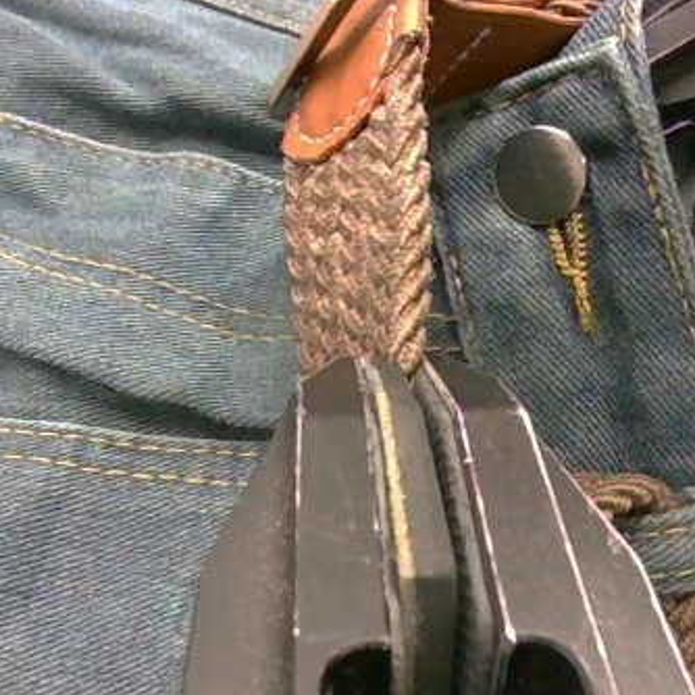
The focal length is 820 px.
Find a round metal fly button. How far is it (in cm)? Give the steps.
Position in the image: (539, 163)
Opposite edges: (541, 125), (541, 225)
Apparent size = 225 − 125 = 100 px
Real size ≈ 1.5 cm
Depth = focal length × real size ÷ apparent size = 820 × 1.5 ÷ 100 = 12.3 cm
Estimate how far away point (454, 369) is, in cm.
8.9
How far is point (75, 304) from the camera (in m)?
0.167
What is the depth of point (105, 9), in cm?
22.8
